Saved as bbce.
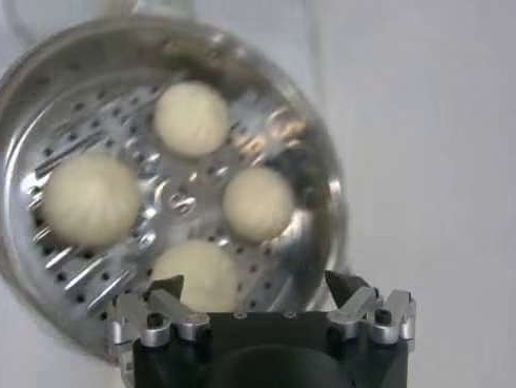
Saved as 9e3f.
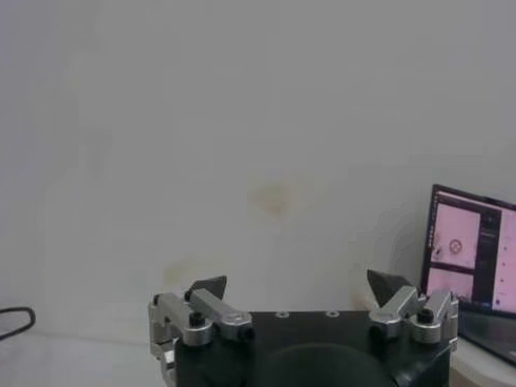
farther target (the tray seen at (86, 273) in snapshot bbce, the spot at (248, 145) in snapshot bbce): The spot at (248, 145) in snapshot bbce
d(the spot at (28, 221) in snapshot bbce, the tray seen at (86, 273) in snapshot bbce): 2.4in
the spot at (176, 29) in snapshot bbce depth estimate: 12.6in
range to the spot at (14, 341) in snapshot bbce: 13.9in
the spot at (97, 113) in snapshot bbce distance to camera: 13.2in
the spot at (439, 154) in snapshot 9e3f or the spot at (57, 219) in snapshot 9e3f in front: The spot at (57, 219) in snapshot 9e3f
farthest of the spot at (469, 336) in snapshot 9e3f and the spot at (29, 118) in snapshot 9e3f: The spot at (29, 118) in snapshot 9e3f
